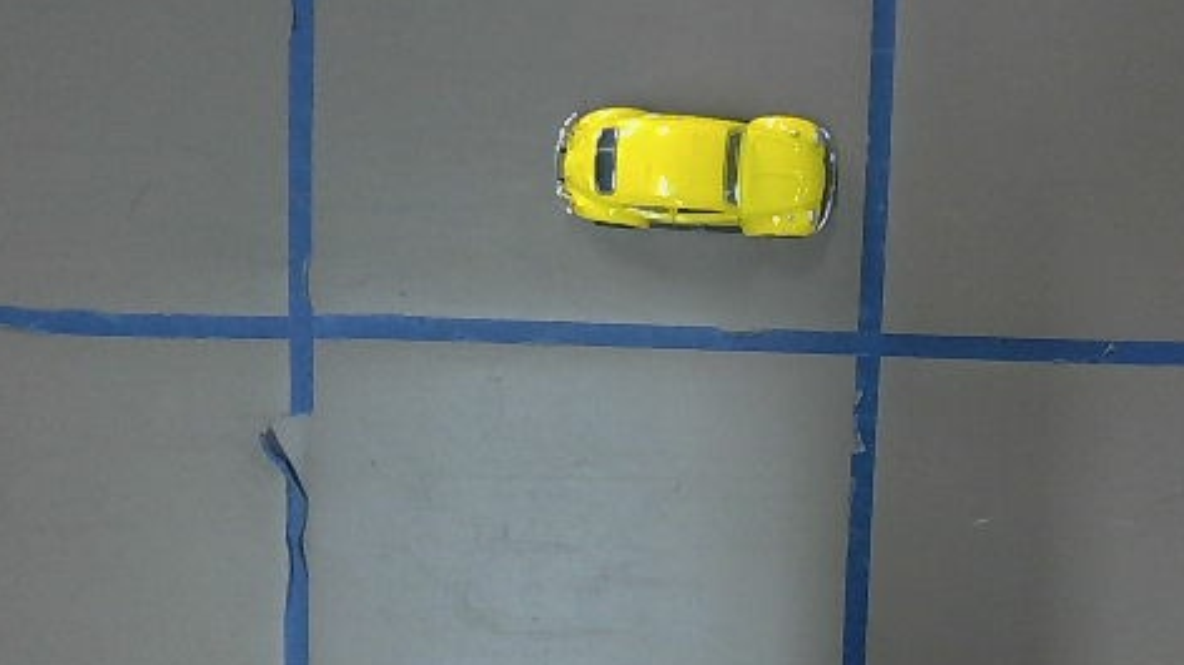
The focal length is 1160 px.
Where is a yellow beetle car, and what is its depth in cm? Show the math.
Location: (640, 169)
Endpoints: (559, 165), (837, 179)
Span in pixels = sqrt((837 - 559)^2 + (179 - 165)^2) = 278 px
Real span: about 11.3 cm
Distance from the camera = focal length * real span / span in pixels = 1160 * 11.3 / 278 = 47.2 cm
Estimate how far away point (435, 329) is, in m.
0.492
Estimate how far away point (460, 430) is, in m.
0.496
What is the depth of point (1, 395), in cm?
49.5
